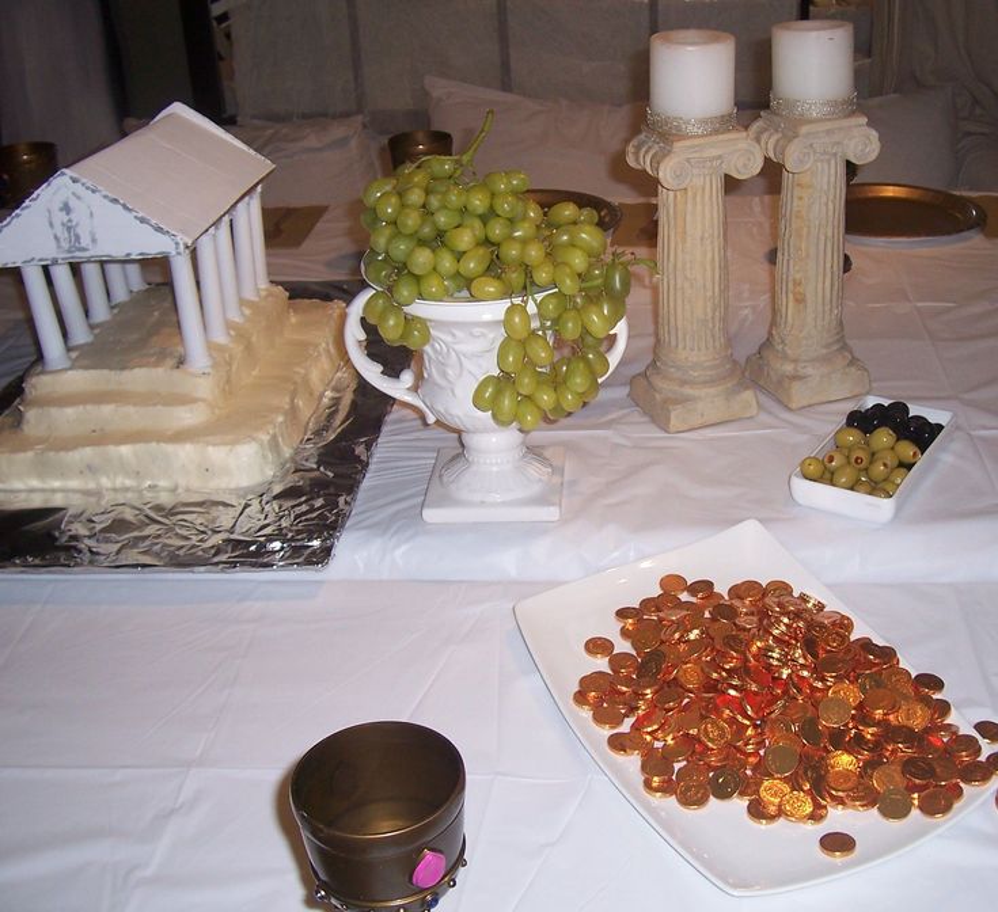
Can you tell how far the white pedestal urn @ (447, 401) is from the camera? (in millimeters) Roughly 1263 mm from the viewpoint.
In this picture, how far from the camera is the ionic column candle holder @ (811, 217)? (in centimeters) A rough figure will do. About 137 cm from the camera.
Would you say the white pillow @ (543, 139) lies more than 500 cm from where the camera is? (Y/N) N
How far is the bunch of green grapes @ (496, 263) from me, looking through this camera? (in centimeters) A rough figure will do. It's roughly 122 cm from the lens.
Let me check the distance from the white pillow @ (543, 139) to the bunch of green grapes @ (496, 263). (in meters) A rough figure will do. That's roughly 1.23 m.
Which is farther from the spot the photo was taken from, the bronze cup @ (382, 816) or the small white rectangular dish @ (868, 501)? My answer is the small white rectangular dish.
